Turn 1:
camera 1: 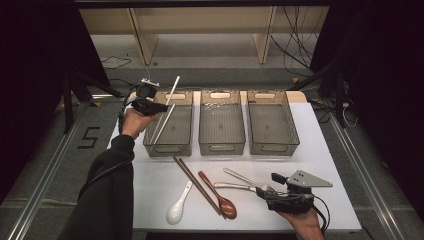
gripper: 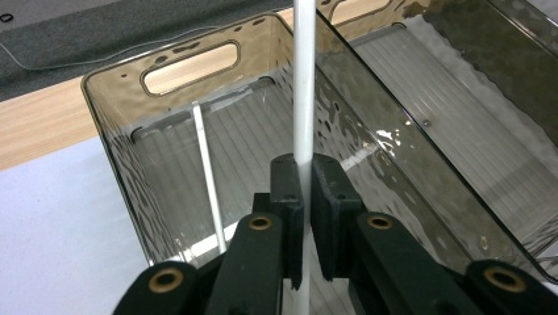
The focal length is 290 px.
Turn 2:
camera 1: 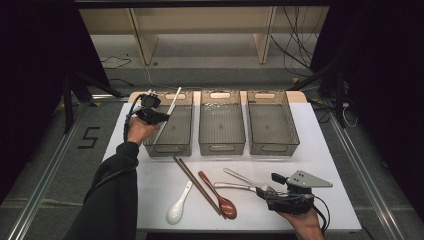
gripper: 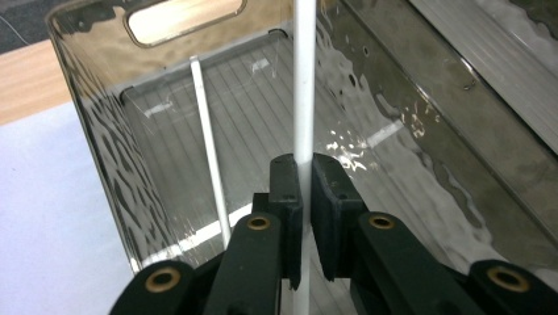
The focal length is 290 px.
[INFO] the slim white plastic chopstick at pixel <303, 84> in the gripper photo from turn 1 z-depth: 8.7 centimetres
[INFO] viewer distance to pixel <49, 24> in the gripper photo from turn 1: 117.5 centimetres
